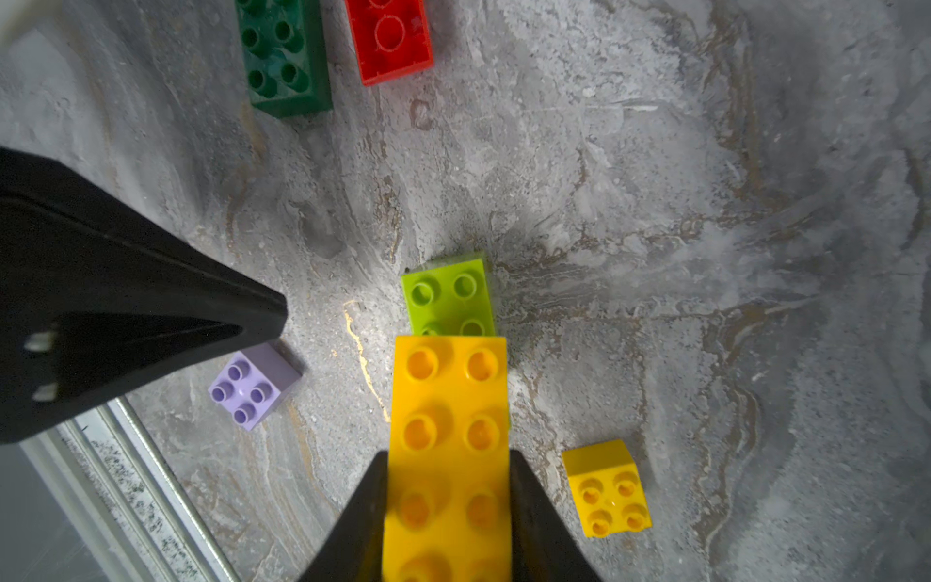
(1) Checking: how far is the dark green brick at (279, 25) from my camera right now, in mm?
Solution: 142 mm
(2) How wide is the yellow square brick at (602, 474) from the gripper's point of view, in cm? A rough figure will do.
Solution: 3 cm
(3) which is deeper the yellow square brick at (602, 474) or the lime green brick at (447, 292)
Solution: The yellow square brick
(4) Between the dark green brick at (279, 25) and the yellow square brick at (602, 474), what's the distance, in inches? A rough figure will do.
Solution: 9 in
